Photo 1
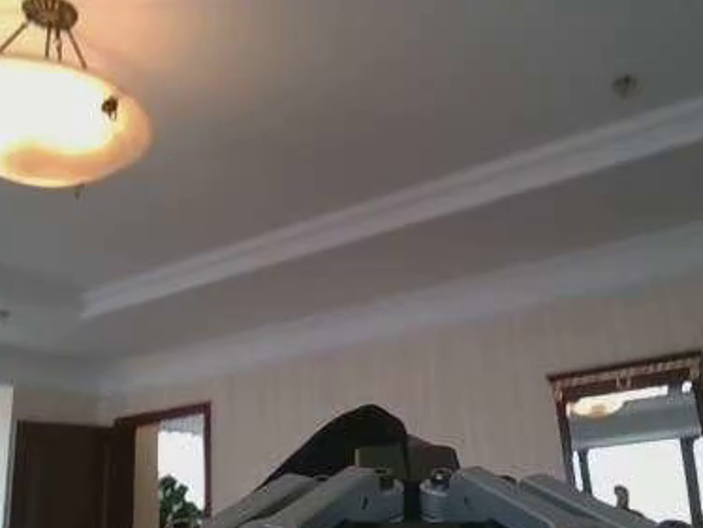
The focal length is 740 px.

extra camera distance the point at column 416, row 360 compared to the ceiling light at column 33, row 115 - 8 feet.
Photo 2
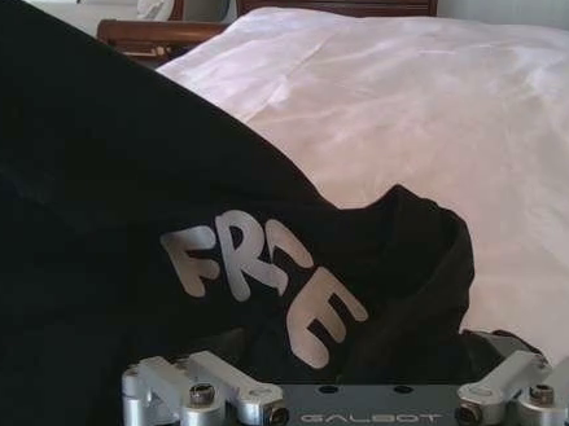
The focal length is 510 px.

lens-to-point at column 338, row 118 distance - 2 feet.
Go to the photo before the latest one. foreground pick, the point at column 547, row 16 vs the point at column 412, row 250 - The point at column 547, row 16.
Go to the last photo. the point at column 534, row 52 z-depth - 3 feet.
